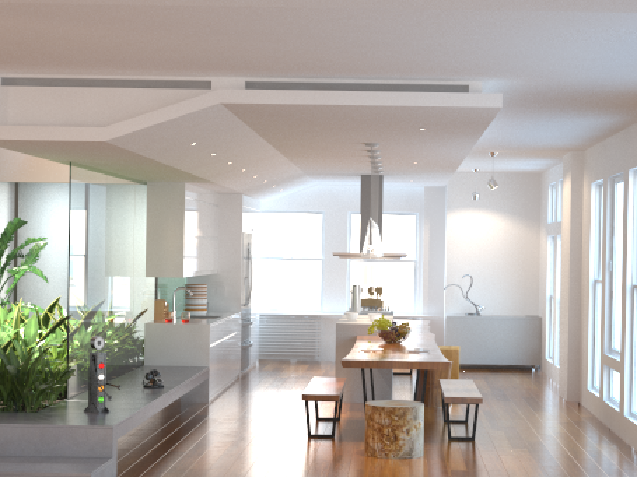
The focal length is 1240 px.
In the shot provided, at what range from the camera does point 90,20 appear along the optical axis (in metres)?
6.20

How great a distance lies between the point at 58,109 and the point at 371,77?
2.05 meters

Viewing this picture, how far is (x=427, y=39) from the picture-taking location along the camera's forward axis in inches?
256

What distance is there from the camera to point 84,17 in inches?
241

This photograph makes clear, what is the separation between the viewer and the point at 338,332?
1299 centimetres

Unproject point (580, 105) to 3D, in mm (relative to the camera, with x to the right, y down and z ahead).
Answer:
(1953, -992, 9187)

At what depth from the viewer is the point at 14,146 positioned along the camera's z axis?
28.2 feet

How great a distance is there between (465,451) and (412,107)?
3233 millimetres

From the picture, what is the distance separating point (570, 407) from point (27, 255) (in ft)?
19.1

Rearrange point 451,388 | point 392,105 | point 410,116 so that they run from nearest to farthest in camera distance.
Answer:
point 392,105 < point 410,116 < point 451,388

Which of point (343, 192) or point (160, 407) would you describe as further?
point (343, 192)

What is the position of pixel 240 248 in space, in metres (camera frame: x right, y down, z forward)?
(-0.96, 0.12, 15.36)

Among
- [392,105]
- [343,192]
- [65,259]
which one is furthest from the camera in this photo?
[343,192]

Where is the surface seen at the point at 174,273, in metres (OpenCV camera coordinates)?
(-1.48, 0.36, 12.89)

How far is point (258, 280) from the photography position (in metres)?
17.2

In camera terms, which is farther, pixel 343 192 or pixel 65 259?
pixel 343 192

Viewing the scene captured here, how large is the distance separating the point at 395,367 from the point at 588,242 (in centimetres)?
363

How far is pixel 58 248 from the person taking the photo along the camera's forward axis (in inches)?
537

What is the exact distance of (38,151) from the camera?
9.07 m

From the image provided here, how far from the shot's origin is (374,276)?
1794cm

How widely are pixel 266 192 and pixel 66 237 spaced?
331 centimetres

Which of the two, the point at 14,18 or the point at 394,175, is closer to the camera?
the point at 14,18

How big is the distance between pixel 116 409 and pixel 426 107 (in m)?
3.40
